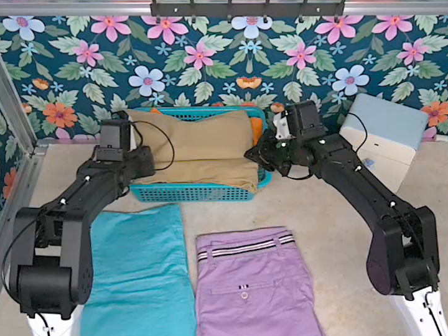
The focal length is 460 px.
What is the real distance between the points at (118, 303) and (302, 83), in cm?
67.1
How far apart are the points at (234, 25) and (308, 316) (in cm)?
63.8
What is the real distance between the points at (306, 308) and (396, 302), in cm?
24.2
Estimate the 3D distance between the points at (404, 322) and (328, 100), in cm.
63.5
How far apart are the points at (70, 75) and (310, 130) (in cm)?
60.7
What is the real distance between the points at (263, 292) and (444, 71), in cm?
69.7
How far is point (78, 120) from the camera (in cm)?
121.3
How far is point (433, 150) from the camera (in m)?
1.230
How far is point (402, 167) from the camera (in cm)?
104.4
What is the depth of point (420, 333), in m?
0.681
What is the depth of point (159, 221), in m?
1.036
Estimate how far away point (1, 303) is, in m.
0.945
